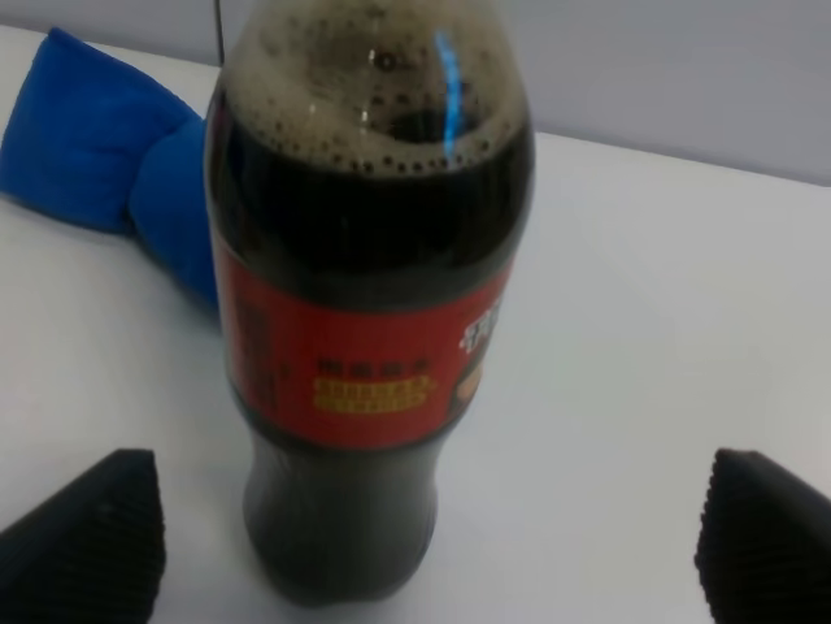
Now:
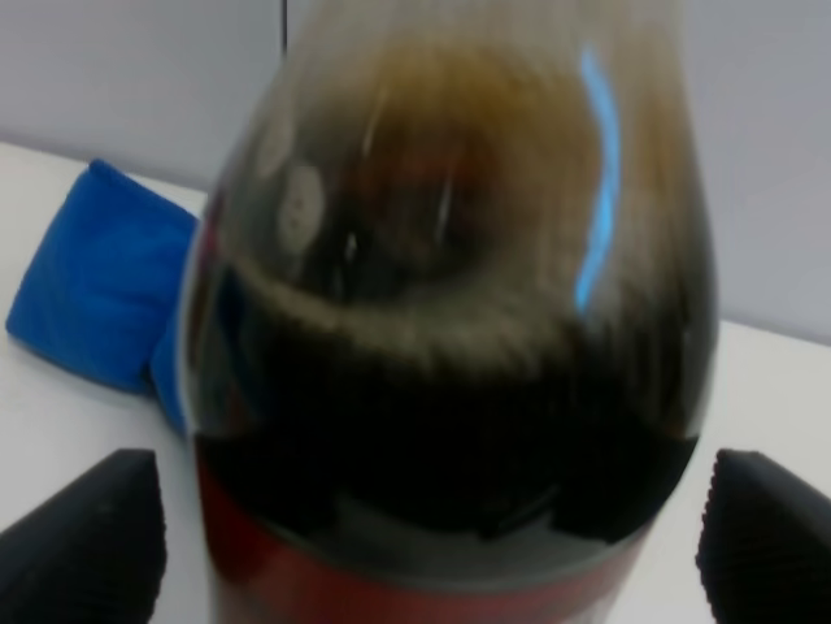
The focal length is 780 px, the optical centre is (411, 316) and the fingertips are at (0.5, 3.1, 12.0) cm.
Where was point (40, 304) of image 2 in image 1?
[23, 159]
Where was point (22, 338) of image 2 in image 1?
[8, 192]
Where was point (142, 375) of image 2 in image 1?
[121, 215]
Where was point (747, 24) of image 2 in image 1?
out of view
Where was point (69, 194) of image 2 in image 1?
[35, 60]
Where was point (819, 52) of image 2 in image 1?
out of view
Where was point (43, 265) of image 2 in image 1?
[20, 124]
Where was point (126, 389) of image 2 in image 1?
[106, 229]
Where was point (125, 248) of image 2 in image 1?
[93, 107]
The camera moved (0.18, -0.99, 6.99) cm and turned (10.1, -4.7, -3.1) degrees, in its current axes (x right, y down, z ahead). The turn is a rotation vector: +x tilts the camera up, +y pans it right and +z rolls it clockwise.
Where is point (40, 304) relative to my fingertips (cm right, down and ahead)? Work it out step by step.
Same point in image 1: (23, 159)
Lens distortion: small
Corrected for the turn = (23, 159) rotated by (-10.1, 4.7, 3.1) degrees = (112, 284)
Parallax in x = 112 - 40 = 72 px
Pixels from centre = 112 - 411 = -299 px
Depth = (focal length * move right - pixels from centre * move ahead) / parallax = (780 * 0.18 - (-299) * 6.99) / 72 = (140.4 - (-2090.01)) / 72 = 2230.41 / 72 = 31.0 cm
Right of the camera = (x - centre x) * depth / focal length = (40 - 411) * 31.0 / 780 = -14.7 cm
Down from the camera = (y - centre y) * depth / focal length = (304 - 316) * 31.0 / 780 = -0.5 cm
From the fingertips = (right, down, depth) - fingertips = (-14.7, -0.5, 31.0) - (0.5, 3.1, 12.0) = (-15.2, -3.6, 19.0) cm
If I closed now, would that point be between the fingertips? no
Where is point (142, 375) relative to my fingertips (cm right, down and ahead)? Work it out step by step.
Same point in image 1: (121, 215)
Lens distortion: small
Corrected for the turn = (121, 215) rotated by (-10.1, 4.7, 3.1) degrees = (196, 341)
Parallax in x = 196 - 142 = 54 px
Pixels from centre = 196 - 411 = -215 px
Depth = (focal length * move right - pixels from centre * move ahead) / parallax = (780 * 0.18 - (-215) * 6.99) / 54 = (140.4 - (-1502.85)) / 54 = 1643.25 / 54 = 30.4 cm
Right of the camera = (x - centre x) * depth / focal length = (142 - 411) * 30.4 / 780 = -10.5 cm
Down from the camera = (y - centre y) * depth / focal length = (375 - 316) * 30.4 / 780 = 2.3 cm
From the fingertips = (right, down, depth) - fingertips = (-10.5, 2.3, 30.4) - (0.5, 3.1, 12.0) = (-11.0, -0.8, 18.4) cm
If I closed now, would that point be between the fingertips? no
